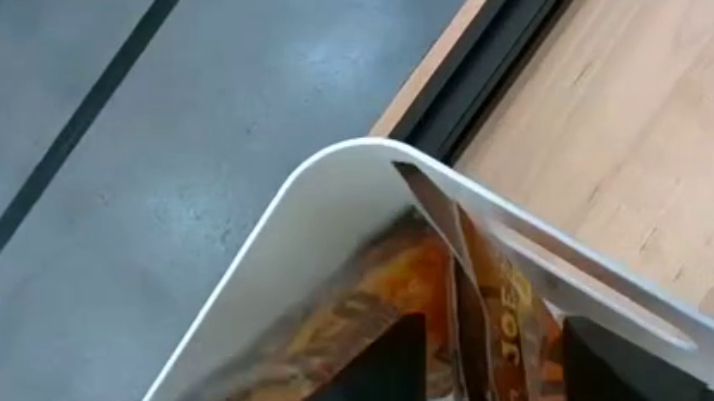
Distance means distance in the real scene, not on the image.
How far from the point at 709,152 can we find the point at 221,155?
4.170ft

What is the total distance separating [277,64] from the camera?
54.35 inches

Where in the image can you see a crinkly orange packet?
(498,358)

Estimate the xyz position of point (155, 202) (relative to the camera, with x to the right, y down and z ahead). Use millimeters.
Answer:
(-476, 8, 1408)

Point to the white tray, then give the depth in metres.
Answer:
(305, 224), 0.146 metres

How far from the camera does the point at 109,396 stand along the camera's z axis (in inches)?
51.61

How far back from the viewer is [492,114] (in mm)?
214

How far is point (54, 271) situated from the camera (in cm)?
147.6

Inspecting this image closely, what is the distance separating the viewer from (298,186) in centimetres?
14.0

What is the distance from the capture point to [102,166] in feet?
4.95

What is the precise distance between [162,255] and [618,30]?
1292mm

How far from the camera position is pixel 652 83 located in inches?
7.61

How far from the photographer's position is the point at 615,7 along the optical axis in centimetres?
20.7

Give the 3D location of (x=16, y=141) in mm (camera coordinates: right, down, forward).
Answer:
(-919, -154, 1658)

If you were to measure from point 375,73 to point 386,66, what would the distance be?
0.03 metres

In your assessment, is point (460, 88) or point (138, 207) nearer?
point (460, 88)

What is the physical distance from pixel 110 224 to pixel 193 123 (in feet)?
1.05

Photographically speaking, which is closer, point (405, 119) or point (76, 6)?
point (405, 119)

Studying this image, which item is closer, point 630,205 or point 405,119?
point 630,205
